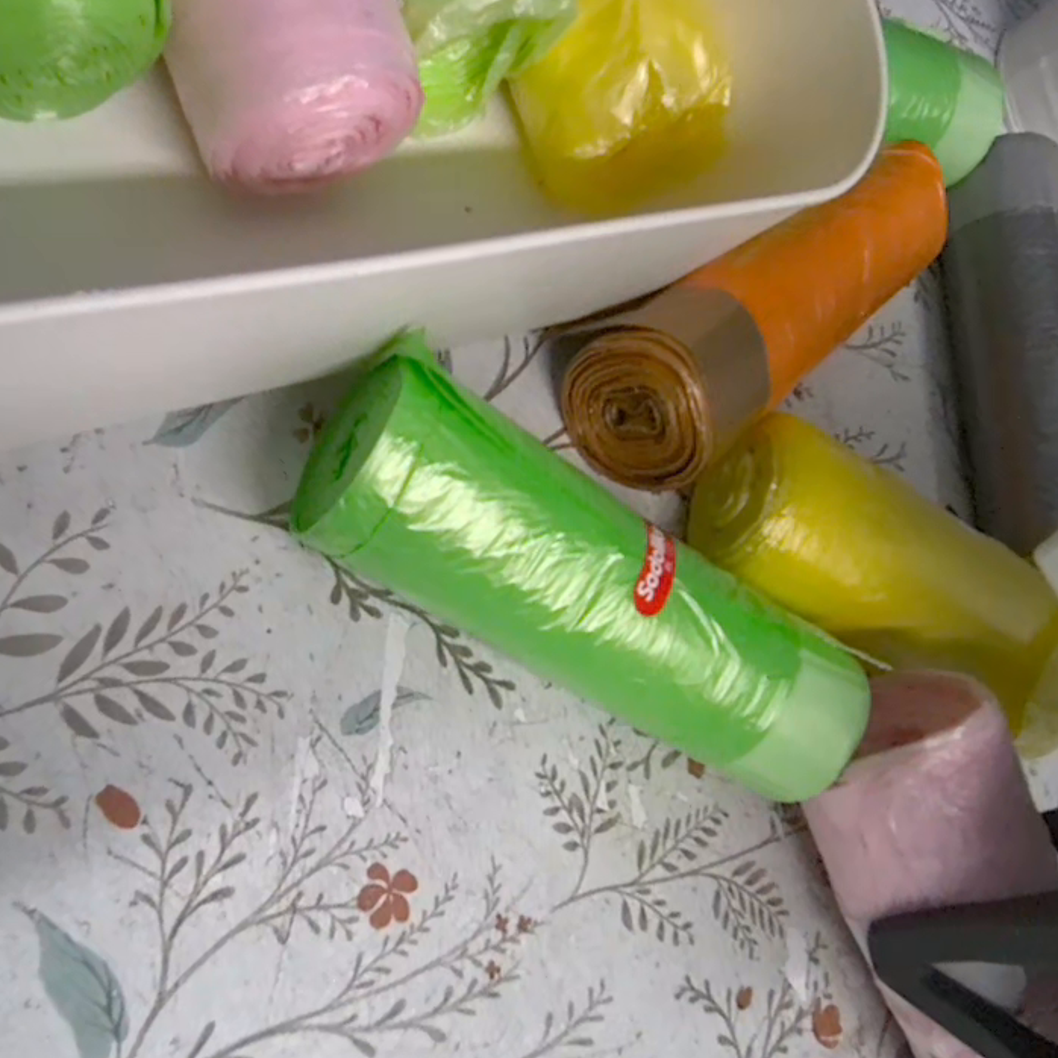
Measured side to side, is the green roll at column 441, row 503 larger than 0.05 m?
No.
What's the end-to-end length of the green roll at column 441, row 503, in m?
0.145
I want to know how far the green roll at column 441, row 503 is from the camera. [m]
0.203
